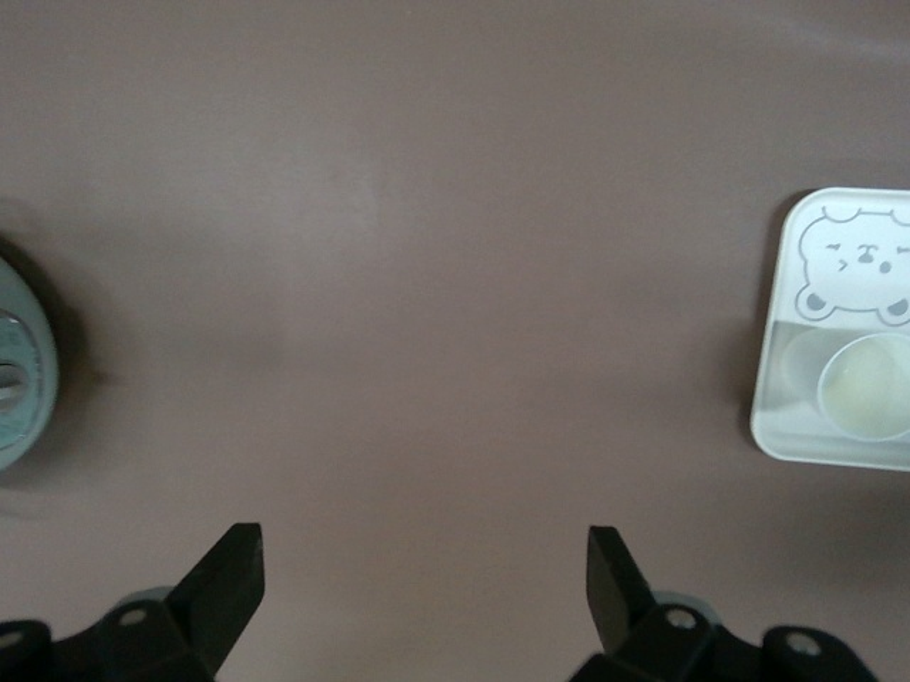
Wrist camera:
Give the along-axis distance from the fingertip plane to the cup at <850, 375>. 0.286 m.
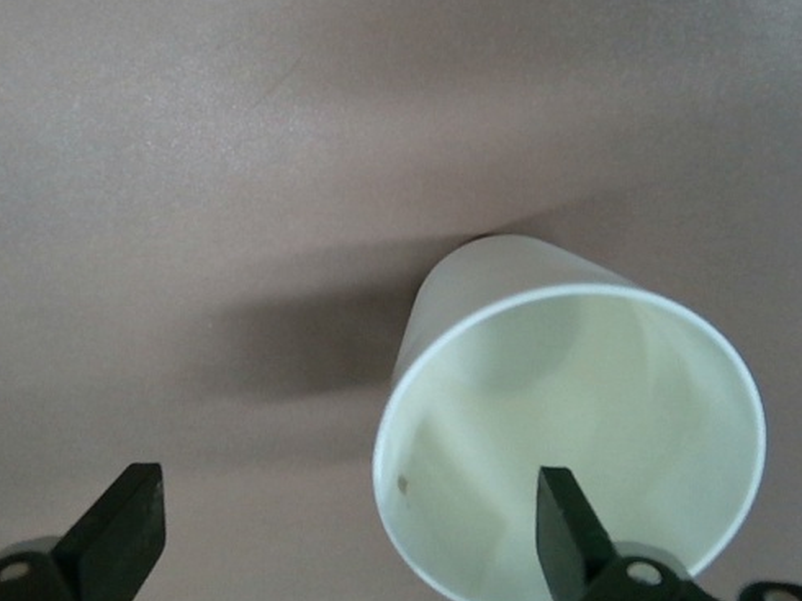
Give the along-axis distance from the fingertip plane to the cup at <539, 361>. 0.047 m.
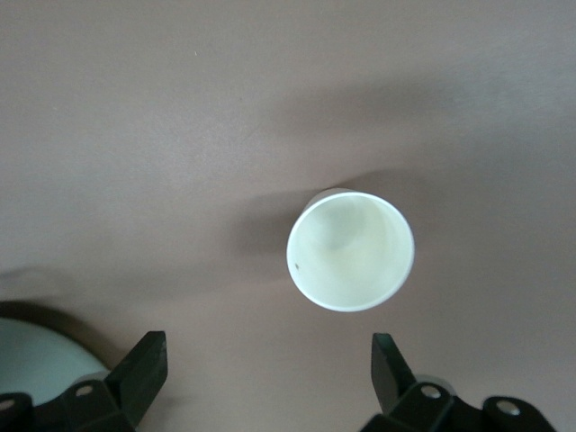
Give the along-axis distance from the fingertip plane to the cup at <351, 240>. 0.137 m.
